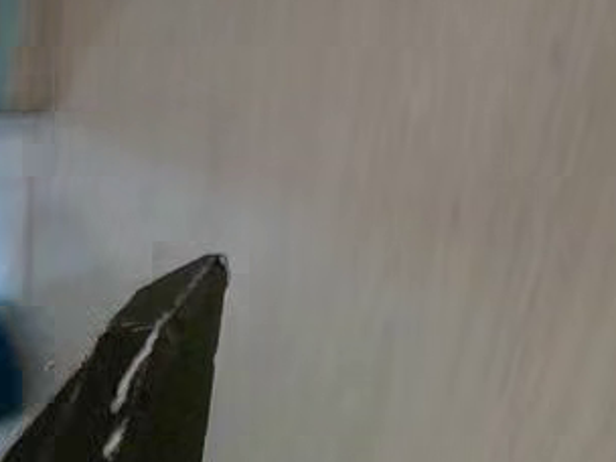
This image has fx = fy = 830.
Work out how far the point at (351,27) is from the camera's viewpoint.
approximately 0.85 metres
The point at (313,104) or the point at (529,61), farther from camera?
the point at (313,104)
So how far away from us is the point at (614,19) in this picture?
approximately 0.63 metres
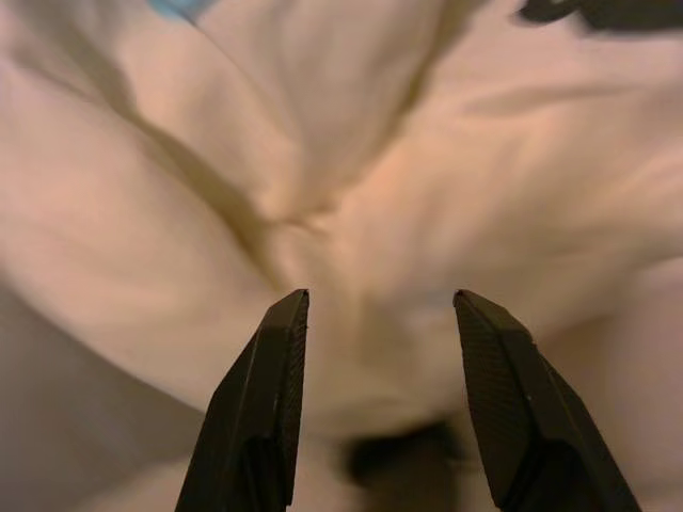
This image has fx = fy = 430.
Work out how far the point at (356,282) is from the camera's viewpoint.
approximately 0.19 metres
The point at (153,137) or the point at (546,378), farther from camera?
the point at (153,137)
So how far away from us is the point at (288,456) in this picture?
approximately 0.08 metres
